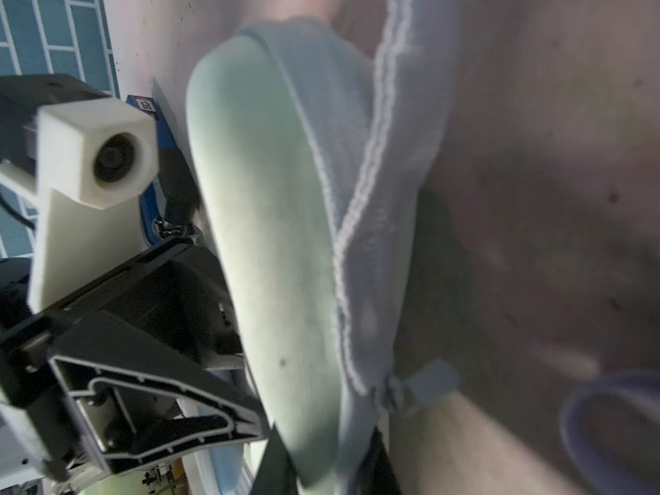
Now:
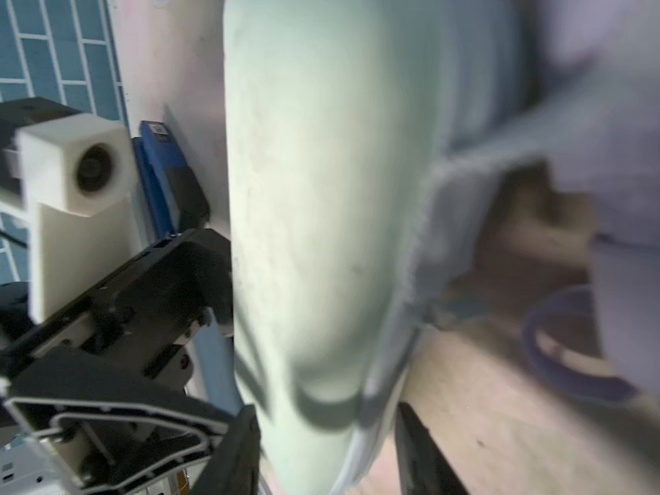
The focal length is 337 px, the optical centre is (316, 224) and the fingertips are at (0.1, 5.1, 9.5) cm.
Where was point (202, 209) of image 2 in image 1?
[191, 197]
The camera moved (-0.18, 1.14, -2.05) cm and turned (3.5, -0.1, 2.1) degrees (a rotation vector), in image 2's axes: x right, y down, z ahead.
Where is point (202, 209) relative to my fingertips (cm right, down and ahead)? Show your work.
Match in image 1: (191, 197)
Lens distortion: small, but non-square pixels can throw off triangulation
Estimated depth ~ 30.0 cm
Right of the camera ~ -10.3 cm
Down from the camera ~ -1.3 cm
Offset = (right, down, depth) - fingertips = (-10.3, -1.3, 30.0) - (0.1, 5.1, 9.5) = (-10.4, -6.4, 20.5) cm
Between the fingers? no
